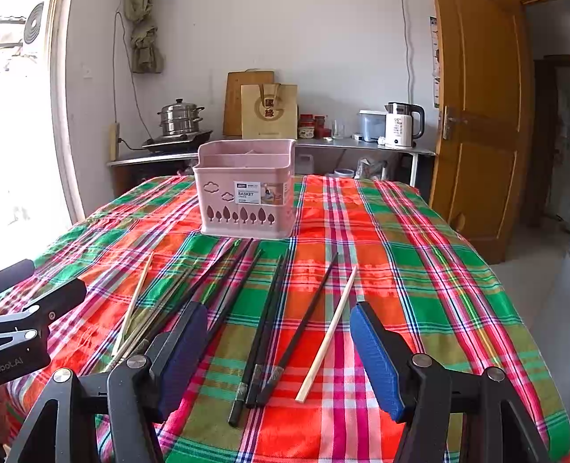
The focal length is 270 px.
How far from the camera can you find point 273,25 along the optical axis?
1412 mm

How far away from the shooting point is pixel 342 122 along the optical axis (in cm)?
157.6

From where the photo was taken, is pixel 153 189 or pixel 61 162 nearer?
pixel 153 189

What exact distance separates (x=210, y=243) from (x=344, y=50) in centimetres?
165.5

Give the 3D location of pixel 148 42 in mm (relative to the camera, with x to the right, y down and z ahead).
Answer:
(-932, -1325, 1371)

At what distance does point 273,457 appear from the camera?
131 mm

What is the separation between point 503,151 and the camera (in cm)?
121.1

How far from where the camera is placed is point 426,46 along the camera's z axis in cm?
133.8

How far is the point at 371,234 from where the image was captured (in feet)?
1.37

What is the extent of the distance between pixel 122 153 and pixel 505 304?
1.90 meters

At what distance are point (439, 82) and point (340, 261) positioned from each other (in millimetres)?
1357

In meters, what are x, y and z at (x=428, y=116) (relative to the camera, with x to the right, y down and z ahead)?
(0.982, -0.786, 1.554)

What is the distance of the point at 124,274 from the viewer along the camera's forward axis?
12.67 inches

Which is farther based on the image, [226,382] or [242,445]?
[226,382]

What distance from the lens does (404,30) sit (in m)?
1.31

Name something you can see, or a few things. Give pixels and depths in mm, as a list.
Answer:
- pink utensil basket [246,195]: 394 mm
- wooden chopstick [328,332]: 238 mm
- black chopsticks [265,330]: 247 mm

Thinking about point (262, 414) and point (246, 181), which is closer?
point (262, 414)

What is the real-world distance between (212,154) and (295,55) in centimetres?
145.8
